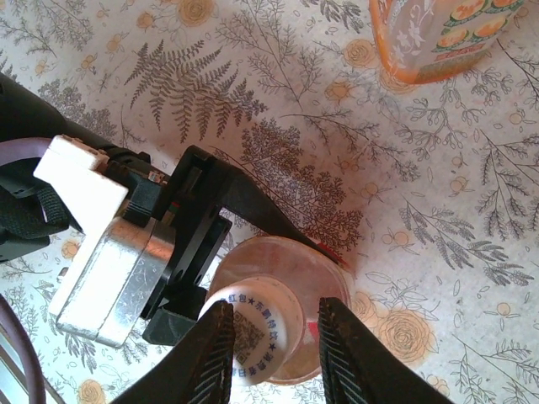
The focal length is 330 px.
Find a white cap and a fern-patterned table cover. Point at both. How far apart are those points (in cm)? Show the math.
White cap: pixel (268, 313), depth ≈ 9.5 cm
Fern-patterned table cover: pixel (413, 178), depth ≈ 26.9 cm
Offset across the image ≈ 12.9 cm
Depth offset = 26.9 - 9.5 = 17.4 cm
Straight-line distance = sqrt(offset across the image^2 + depth offset^2) = sqrt(12.9^2 + 17.4^2) = 21.7 cm
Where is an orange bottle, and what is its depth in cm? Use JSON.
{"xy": [429, 39], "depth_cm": 19.7}
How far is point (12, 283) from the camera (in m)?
0.34
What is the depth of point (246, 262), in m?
0.15
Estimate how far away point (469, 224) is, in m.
0.26
